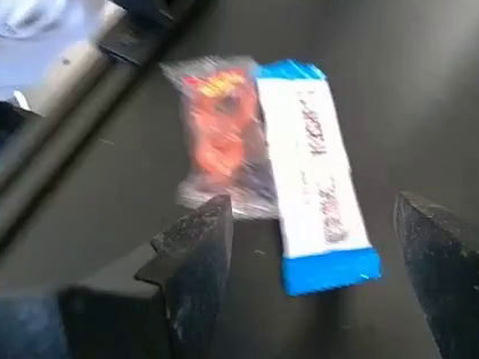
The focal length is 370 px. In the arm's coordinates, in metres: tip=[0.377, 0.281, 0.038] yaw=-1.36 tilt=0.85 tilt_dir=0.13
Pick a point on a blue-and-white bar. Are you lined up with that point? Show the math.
Blue-and-white bar: pixel (319, 195)
Going straight down, the gripper lands at: (296, 240)
Gap right in the image ≈ 0.010 m
Gap up in the image ≈ 0.018 m
Image right, in the arm's axes = (cos(yaw), sin(yaw)) = (cos(-1.36), sin(-1.36)) = (0.209, -0.978)
Image up, in the arm's axes = (-sin(yaw), cos(yaw)) = (0.978, 0.209)
Move = gap right · image right + gap up · image up = 0.010 · (0.209, -0.978) + 0.018 · (0.978, 0.209) = (0.020, -0.006) m
Goal = tip + move = (0.377, 0.281) + (0.020, -0.006) = (0.397, 0.275) m
Length of the move = √(0.020² + (-0.006)²) = 0.021 m
Lined up (within 0.02 m)? 0.021 ≥ 0.02, so no
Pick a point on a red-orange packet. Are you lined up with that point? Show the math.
Red-orange packet: pixel (217, 136)
Going straight down, the gripper lands at: (296, 240)
Gap right in the image ≈ -0.032 m
Gap up in the image ≈ 0.043 m
Image right, in the arm's axes = (cos(yaw), sin(yaw)) = (cos(-1.36), sin(-1.36)) = (0.209, -0.978)
Image up, in the arm's axes = (-sin(yaw), cos(yaw)) = (0.978, 0.209)
Move = gap right · image right + gap up · image up = -0.032 · (0.209, -0.978) + 0.043 · (0.978, 0.209) = (0.035, 0.040) m
Goal = tip + move = (0.377, 0.281) + (0.035, 0.040) = (0.412, 0.321) m
Length of the move = √(0.035² + 0.040²) = 0.053 m
Lined up (within 0.02 m)? 0.053 ≥ 0.02, so no
